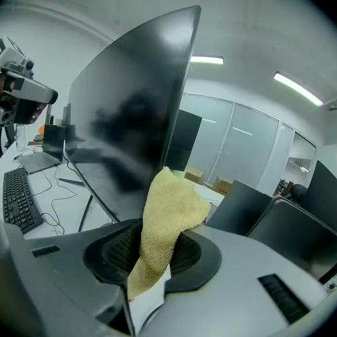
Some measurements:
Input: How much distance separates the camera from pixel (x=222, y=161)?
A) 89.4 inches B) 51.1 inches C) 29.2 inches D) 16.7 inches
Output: A) 89.4 inches
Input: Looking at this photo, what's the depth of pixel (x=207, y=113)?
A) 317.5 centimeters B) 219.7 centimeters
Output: B) 219.7 centimeters
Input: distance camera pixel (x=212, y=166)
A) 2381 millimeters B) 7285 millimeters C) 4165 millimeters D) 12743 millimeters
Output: A) 2381 millimeters
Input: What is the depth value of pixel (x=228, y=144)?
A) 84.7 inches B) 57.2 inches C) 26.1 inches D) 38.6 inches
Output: A) 84.7 inches
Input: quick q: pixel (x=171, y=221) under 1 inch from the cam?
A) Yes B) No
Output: B) No
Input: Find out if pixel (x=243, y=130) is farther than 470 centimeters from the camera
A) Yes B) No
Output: B) No
